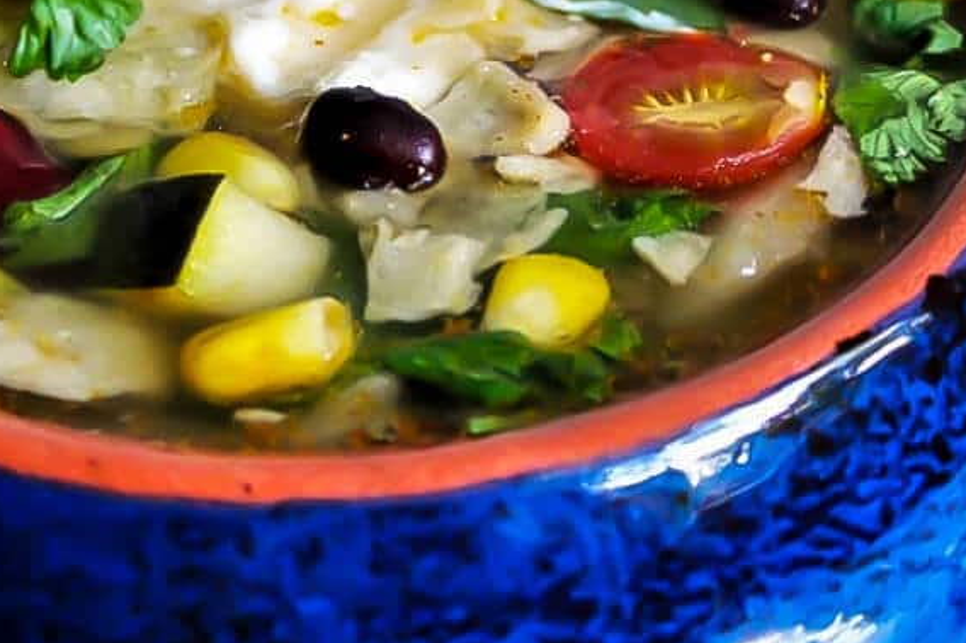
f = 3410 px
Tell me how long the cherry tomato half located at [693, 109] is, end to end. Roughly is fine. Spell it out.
two centimetres
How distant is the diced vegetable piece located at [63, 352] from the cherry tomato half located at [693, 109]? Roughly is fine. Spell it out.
five centimetres
